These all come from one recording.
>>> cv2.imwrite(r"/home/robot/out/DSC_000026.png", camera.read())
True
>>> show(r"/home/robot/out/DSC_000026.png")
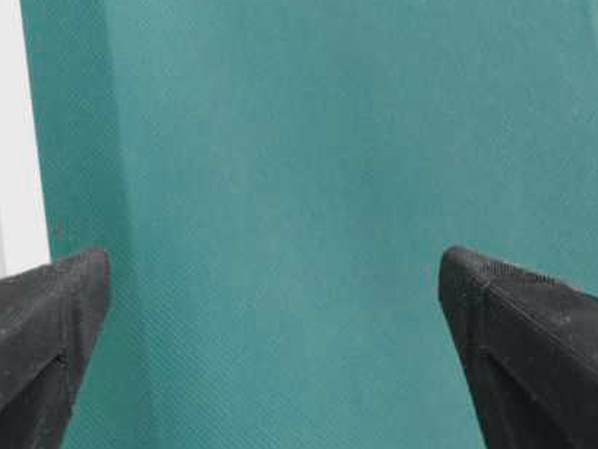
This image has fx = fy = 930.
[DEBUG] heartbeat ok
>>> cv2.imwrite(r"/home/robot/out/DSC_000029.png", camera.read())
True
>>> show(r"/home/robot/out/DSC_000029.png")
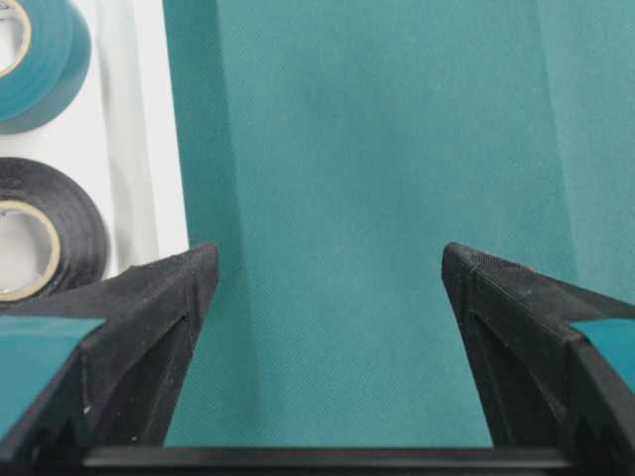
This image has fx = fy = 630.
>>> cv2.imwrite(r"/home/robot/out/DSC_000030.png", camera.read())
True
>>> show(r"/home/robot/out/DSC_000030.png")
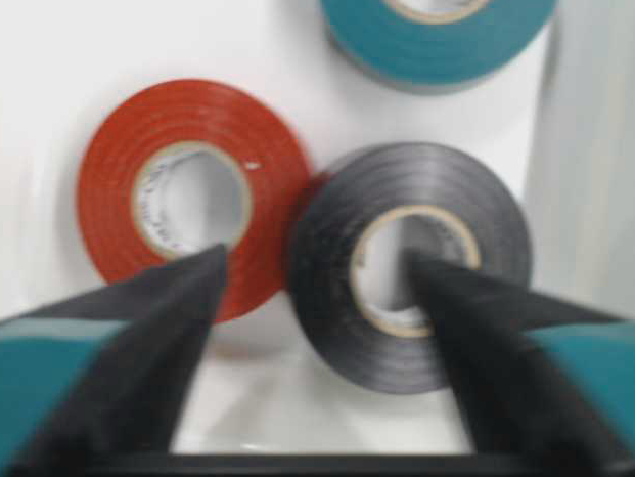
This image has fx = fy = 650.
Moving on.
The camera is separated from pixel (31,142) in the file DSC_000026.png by 21.2 centimetres.
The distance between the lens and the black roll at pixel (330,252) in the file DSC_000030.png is 17.3 centimetres.
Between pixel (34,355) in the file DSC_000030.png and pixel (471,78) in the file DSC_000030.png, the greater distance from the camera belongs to pixel (471,78) in the file DSC_000030.png.
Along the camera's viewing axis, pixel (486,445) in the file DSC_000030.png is 12.4 centimetres out.
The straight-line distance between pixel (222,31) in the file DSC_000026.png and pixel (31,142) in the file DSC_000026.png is 6.8 centimetres.
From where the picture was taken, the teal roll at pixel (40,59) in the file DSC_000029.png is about 24.8 centimetres away.
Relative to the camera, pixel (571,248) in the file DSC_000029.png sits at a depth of 24.5 centimetres.
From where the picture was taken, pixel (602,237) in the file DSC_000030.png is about 18.8 centimetres away.
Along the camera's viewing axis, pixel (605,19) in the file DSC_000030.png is 19.6 centimetres out.
